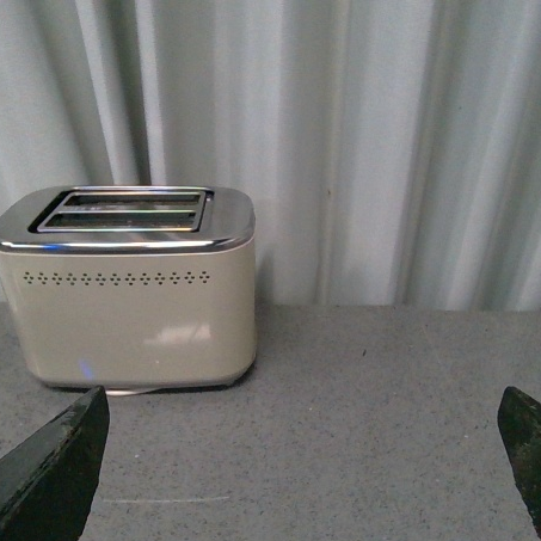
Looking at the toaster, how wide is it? 237 millimetres.
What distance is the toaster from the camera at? 431 millimetres.
